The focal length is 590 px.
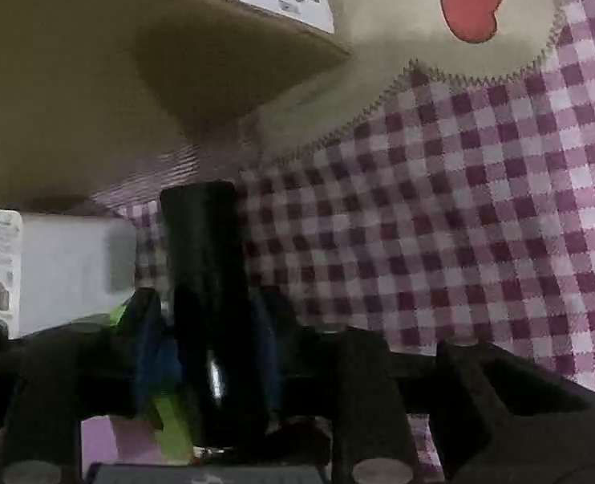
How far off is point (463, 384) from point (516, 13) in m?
0.09

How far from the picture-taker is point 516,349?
0.411ft

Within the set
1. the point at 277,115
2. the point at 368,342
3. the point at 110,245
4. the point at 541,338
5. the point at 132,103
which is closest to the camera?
the point at 368,342

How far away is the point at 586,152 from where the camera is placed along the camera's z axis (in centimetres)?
11.5

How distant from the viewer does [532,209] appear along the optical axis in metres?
0.12

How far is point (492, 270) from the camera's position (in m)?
0.13

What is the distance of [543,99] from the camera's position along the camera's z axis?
121 millimetres

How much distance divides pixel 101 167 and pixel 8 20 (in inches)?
3.59

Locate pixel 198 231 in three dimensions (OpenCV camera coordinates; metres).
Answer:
(-0.023, -0.002, 0.138)

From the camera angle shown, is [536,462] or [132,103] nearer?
[536,462]

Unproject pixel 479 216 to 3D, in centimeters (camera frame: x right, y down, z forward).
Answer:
(4.1, -0.5, 13.0)

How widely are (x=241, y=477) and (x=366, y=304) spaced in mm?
92

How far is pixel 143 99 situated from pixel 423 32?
0.233ft

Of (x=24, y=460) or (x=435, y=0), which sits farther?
(x=435, y=0)

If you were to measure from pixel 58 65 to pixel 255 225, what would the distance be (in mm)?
75

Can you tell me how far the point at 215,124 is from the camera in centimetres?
17.2

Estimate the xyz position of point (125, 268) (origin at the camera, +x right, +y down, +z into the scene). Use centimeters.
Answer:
(-5.9, 1.0, 20.3)

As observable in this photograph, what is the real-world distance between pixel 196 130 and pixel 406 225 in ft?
0.23

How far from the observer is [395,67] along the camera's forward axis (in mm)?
143

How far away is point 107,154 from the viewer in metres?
0.17

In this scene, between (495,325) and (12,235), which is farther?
(12,235)

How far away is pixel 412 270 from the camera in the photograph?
141 millimetres

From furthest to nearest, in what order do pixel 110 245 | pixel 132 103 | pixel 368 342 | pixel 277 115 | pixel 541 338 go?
pixel 110 245, pixel 277 115, pixel 132 103, pixel 541 338, pixel 368 342
